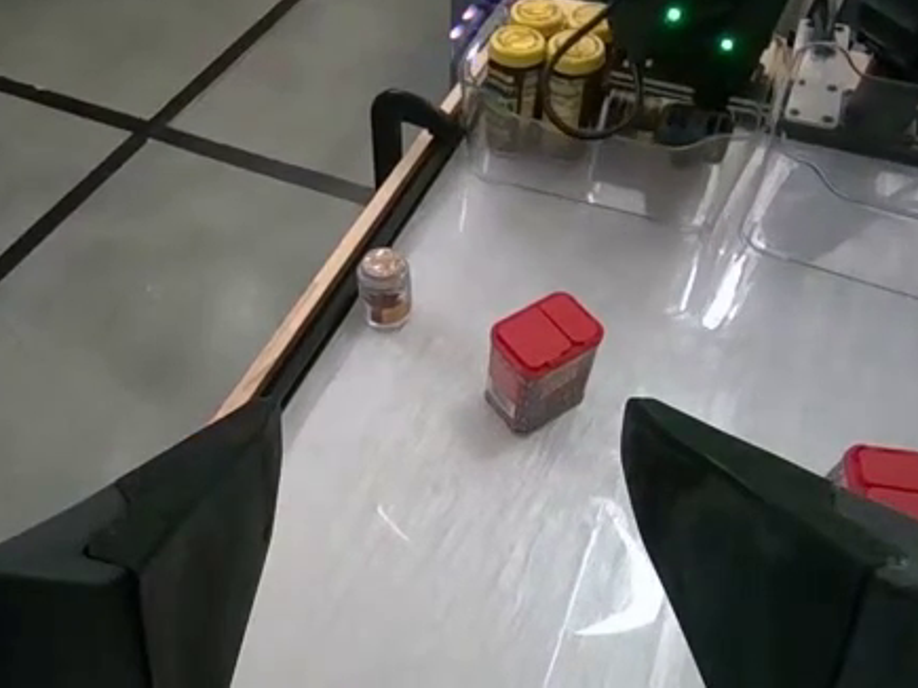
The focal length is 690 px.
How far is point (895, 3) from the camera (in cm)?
54.3
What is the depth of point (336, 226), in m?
1.856
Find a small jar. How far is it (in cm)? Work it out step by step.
Pixel: (385, 269)
Opposite edges: (384, 247), (384, 328)
Size in pixels = 328 - 247 = 81 px
Real size ≈ 6.6 cm
Depth = focal length × real size / size in pixels = 690 × 6.6 / 81 = 56.2 cm
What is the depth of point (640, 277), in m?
0.568
